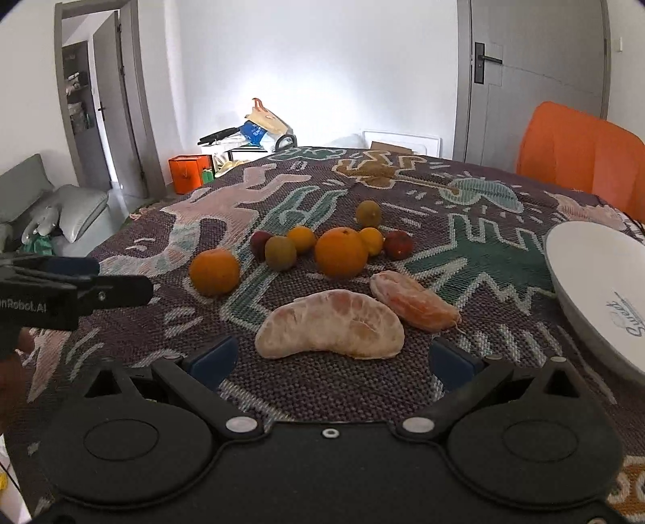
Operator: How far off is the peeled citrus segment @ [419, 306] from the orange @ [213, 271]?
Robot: 14.4 centimeters.
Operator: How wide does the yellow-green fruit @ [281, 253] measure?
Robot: 2.6 centimeters.
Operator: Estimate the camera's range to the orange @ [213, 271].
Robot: 20.8 centimeters.
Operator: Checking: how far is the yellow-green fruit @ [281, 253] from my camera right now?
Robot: 23.4 centimeters.
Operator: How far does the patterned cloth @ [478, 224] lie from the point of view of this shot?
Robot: 28.5 centimeters.
